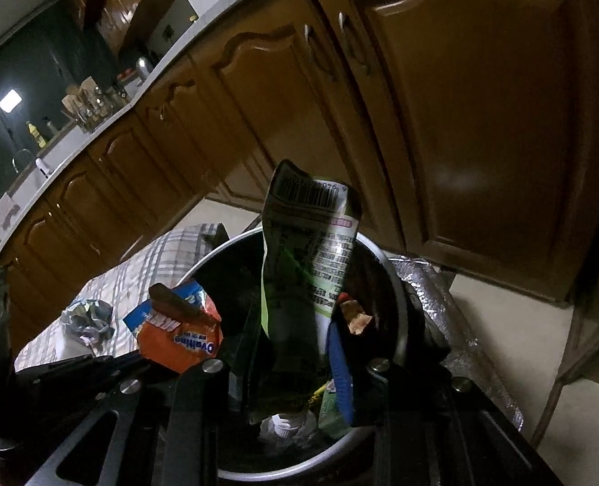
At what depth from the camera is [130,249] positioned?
1358 millimetres

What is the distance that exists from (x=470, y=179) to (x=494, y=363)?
1.265 ft

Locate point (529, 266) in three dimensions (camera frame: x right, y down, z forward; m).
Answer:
(0.477, 0.050, 0.429)

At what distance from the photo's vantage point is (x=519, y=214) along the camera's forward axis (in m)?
0.376

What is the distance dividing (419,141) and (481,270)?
34.4cm

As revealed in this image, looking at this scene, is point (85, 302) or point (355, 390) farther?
point (85, 302)

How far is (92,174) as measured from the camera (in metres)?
1.103

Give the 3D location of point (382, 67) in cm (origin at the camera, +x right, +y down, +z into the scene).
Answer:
(13.0, -26.9, 35.4)

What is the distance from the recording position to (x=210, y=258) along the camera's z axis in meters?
0.236

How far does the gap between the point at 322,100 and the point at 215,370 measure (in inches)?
20.46

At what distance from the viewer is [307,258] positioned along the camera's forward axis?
0.109m

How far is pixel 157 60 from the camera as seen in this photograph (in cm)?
115.7

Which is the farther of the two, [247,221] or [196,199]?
[196,199]

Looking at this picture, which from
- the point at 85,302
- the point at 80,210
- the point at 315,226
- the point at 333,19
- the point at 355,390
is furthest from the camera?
the point at 80,210

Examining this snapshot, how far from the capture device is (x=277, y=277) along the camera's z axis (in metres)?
0.107

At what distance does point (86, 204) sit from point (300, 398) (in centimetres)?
151.4

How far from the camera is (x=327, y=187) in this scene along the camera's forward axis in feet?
0.355

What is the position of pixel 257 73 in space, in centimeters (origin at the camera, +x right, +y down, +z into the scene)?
(-8.8, -36.7, 51.7)

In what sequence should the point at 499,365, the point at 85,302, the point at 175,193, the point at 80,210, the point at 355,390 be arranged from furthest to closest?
1. the point at 175,193
2. the point at 80,210
3. the point at 499,365
4. the point at 85,302
5. the point at 355,390

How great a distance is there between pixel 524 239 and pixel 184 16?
5.781ft

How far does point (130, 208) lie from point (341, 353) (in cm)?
154.7

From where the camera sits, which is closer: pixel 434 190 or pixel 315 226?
pixel 315 226

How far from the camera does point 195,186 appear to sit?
1433 mm
